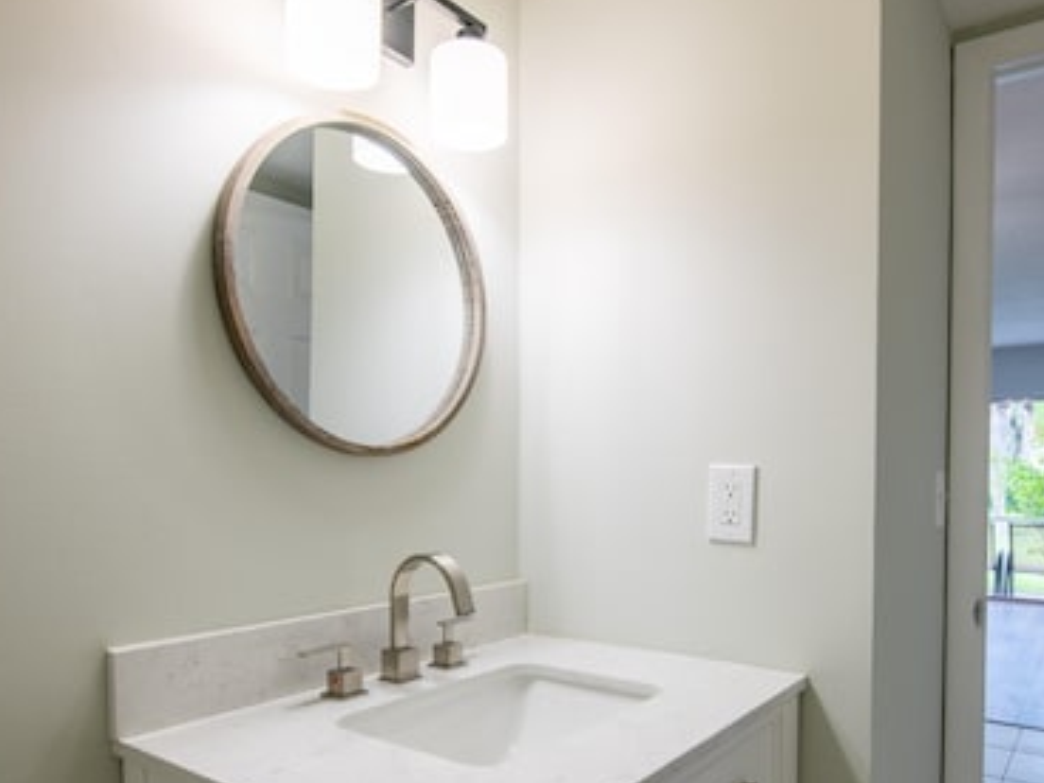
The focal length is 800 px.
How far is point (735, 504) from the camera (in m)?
1.356
